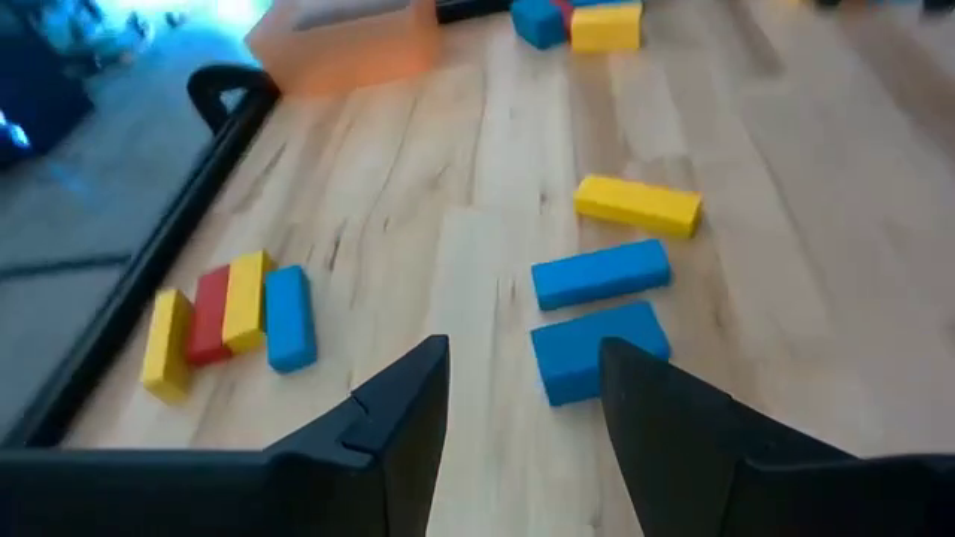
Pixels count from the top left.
Q1. Assuming the fingertips can cover 11 inches in a straight line, is the blue block @ (624, 269) close enough for them to reach? Return a boolean.
A1. true

Q2. In the photo, compared with the blue block @ (624, 269), is the yellow bar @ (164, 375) down or up?
A2. down

Q3. Look at the blue block @ (624, 269): is the yellow bar to its left or its right in the photo?
A3. left

